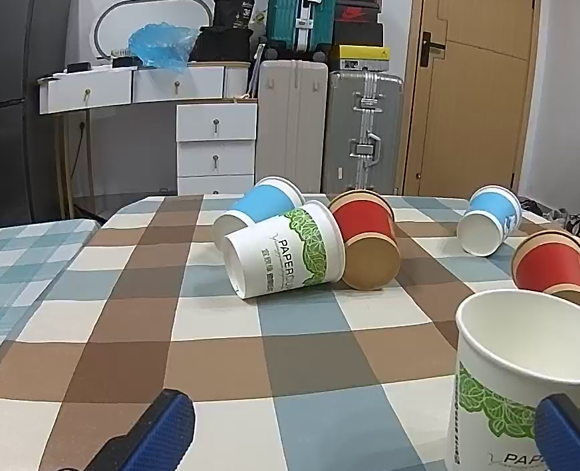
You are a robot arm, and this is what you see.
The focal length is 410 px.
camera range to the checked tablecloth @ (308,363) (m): 0.28
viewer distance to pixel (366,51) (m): 2.10
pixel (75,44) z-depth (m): 2.02
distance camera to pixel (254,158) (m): 2.04
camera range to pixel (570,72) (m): 2.43
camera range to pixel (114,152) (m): 2.32
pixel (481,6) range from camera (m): 2.43
